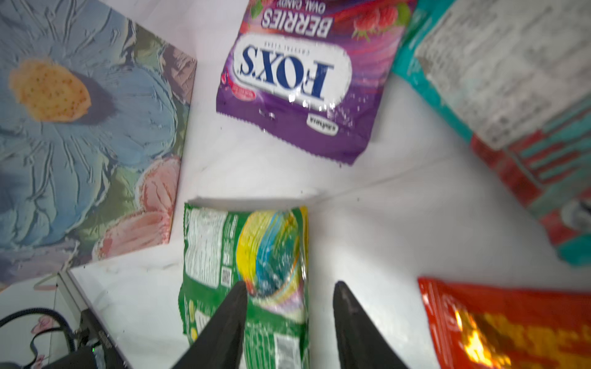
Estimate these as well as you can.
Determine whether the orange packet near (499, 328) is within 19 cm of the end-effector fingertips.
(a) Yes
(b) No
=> a
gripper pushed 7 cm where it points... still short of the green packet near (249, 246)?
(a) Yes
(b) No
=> b
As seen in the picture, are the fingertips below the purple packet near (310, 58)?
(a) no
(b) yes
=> b
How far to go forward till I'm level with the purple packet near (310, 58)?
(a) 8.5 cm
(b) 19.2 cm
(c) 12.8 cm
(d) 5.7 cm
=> a
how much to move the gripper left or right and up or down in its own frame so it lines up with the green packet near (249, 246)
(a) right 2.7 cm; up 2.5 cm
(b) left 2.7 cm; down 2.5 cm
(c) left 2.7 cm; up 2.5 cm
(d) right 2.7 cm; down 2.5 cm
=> b
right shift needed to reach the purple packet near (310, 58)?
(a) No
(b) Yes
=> b
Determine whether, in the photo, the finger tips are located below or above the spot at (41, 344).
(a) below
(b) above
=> b
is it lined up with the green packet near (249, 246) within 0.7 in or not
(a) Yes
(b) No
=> b
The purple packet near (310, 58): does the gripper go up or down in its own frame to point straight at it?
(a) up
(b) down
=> a
